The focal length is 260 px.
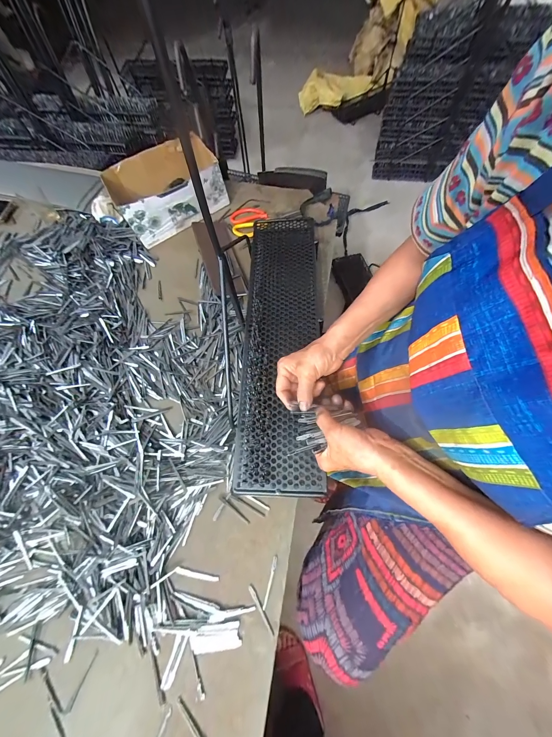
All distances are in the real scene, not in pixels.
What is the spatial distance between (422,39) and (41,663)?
2.163 metres

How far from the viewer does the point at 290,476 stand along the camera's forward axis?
15.37 inches

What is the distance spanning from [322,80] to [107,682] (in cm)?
254.8

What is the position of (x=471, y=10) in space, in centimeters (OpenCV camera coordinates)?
(75.6, -138.0, 98.6)

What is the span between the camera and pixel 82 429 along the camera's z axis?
19.39 inches

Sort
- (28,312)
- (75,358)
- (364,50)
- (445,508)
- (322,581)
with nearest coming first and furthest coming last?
(445,508) → (322,581) → (75,358) → (28,312) → (364,50)

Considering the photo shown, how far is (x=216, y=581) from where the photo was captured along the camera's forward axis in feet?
1.315

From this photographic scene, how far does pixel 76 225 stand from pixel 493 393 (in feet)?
3.363

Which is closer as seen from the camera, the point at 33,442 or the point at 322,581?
the point at 322,581

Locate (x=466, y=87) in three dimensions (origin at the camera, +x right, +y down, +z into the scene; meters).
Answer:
(0.810, -1.192, 1.085)

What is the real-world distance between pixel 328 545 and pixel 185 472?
0.270m

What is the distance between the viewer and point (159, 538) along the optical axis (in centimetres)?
41.8

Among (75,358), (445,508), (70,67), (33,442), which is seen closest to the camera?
(445,508)

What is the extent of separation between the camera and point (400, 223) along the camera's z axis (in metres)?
1.358

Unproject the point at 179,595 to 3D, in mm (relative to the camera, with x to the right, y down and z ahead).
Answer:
(-148, 347, 390)

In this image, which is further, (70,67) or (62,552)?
(70,67)

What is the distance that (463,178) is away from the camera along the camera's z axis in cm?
24.5

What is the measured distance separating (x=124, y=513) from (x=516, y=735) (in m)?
1.198

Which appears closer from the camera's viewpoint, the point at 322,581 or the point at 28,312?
the point at 322,581

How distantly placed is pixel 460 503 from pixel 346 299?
3.441ft

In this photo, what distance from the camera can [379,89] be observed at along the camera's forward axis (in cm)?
157.6

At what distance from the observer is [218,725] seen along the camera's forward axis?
0.333 meters

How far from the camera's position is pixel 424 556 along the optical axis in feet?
1.140
